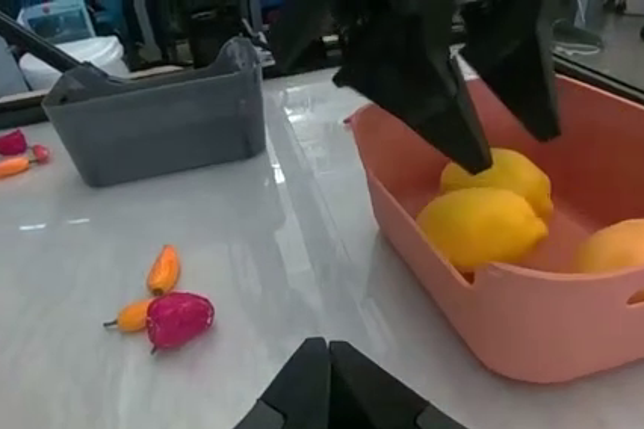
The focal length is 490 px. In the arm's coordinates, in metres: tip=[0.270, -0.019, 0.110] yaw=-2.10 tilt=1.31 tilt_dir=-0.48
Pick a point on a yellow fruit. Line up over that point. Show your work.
Yellow fruit: pixel (479, 224)
Where the gripper would land: below the image
Offset right in the image ≈ 0.082 m
Offset up in the image ≈ 0.147 m
Image right, in the arm's axes = (cos(yaw), sin(yaw)) = (cos(-2.10), sin(-2.10)) = (-0.505, -0.863)
Image up, in the arm's axes = (-sin(yaw), cos(yaw)) = (0.863, -0.505)
Move = offset right * image right + offset up * image up = 0.082 * (-0.505, -0.863) + 0.147 * (0.863, -0.505) = (0.085, -0.145) m
Goal = tip + move = (0.270, -0.019) + (0.085, -0.145) = (0.355, -0.164) m
Distance to move = sqrt(0.085^2 + (-0.145)^2) = 0.168 m
Already lined up (within 0.02 m)? 0.168 >= 0.02, so no
